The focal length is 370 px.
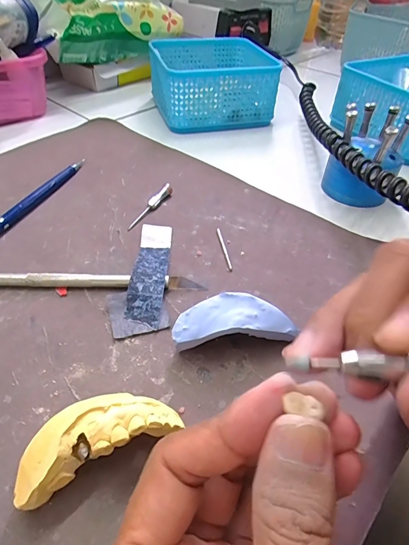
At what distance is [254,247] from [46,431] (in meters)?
0.18

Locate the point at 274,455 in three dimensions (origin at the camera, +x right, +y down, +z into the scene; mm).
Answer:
(19, 49, 98)

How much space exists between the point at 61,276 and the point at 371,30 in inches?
23.54

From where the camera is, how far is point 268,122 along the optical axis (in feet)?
1.41

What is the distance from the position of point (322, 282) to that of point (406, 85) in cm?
35.0

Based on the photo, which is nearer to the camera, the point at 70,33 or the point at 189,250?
the point at 189,250

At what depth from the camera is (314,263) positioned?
0.859 feet

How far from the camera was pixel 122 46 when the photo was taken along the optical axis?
1.575ft

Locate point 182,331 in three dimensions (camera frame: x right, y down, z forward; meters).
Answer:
(-0.011, 0.031, 0.191)

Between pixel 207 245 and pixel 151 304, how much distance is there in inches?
2.83

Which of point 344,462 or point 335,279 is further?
point 335,279

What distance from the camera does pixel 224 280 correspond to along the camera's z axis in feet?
0.80

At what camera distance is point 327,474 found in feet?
0.31

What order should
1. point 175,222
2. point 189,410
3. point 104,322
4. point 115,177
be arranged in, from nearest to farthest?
point 189,410 → point 104,322 → point 175,222 → point 115,177

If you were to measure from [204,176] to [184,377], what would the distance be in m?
0.20

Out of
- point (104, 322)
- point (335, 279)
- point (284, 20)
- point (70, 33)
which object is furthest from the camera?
point (284, 20)

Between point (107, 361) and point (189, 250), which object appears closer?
point (107, 361)

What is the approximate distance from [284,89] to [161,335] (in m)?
0.49

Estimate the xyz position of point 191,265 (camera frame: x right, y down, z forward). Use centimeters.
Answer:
(-0.9, -0.5, 25.2)

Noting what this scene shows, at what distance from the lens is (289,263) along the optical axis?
10.19 inches

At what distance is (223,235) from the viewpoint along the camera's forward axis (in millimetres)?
276

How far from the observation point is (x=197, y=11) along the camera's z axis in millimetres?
552

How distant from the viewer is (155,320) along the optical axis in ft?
0.70
